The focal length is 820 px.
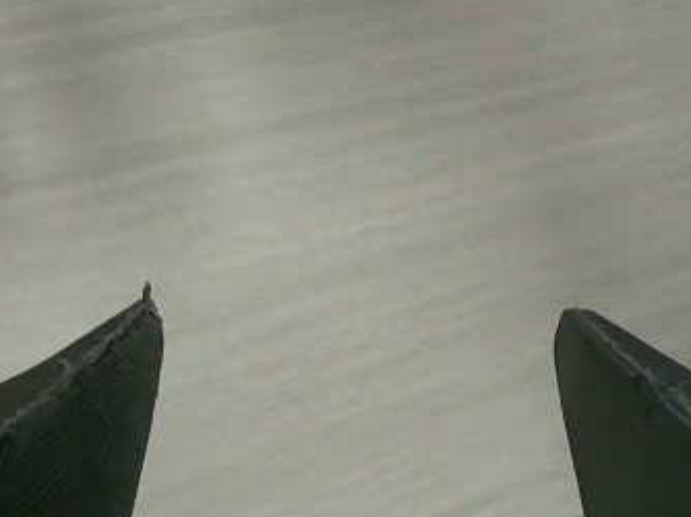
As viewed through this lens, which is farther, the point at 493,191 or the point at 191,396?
the point at 493,191

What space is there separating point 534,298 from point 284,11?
177mm

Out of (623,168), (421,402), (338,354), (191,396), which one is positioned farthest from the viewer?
(623,168)

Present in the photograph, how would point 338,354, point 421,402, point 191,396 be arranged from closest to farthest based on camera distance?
point 191,396 < point 338,354 < point 421,402

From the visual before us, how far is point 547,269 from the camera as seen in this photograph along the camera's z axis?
1.236 ft

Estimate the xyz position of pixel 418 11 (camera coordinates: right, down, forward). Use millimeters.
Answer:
(29, -98, 317)

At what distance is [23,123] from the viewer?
0.262m

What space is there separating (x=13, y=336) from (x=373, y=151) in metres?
0.147

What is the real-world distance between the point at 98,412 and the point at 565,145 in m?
0.293

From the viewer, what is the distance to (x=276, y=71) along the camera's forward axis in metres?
0.296

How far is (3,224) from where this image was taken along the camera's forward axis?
0.876ft

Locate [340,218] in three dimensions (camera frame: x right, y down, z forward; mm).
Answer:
(-2, -16, 322)

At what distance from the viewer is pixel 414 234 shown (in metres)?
0.339

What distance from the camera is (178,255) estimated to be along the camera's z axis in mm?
296

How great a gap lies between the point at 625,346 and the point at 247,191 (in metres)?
0.200

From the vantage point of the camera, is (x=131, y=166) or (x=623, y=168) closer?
(x=131, y=166)

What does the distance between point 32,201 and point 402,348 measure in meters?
0.161

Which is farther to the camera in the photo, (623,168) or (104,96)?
(623,168)

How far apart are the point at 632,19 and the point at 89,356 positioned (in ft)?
1.065

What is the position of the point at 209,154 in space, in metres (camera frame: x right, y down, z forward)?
(-0.048, -0.038, 0.292)

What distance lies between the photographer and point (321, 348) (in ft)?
1.087

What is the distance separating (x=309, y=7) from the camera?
296 mm

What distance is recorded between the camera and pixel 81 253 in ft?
0.920
